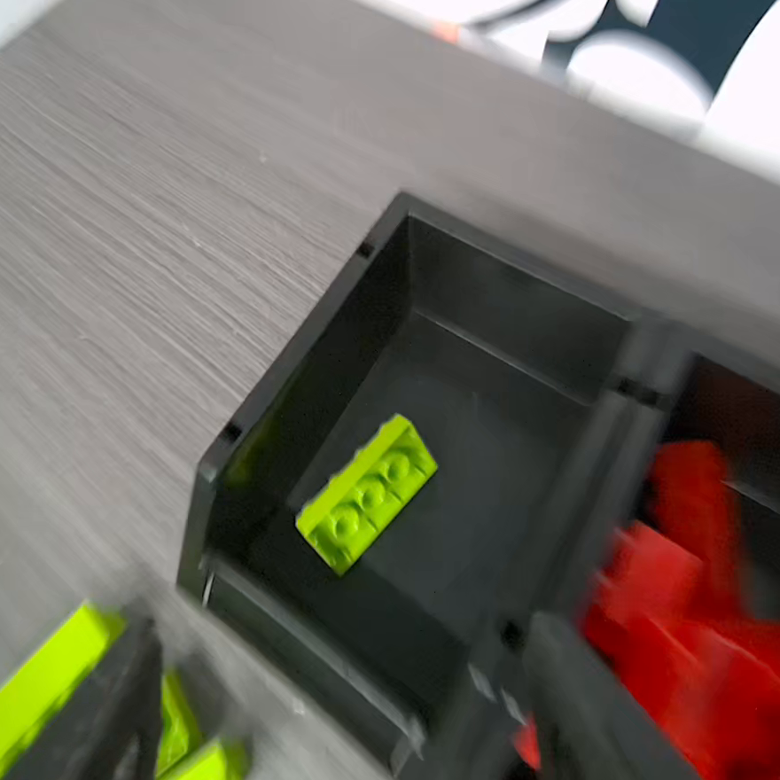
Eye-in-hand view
Of the two objects the end black bin at x=448, y=334 and the lime green lego at x=347, y=515, which is shorter lengthwise in real life? Answer: the lime green lego
Up or down in the image: which way must the end black bin at x=448, y=334 move to reach the lime green lego at x=347, y=515? Answer: down
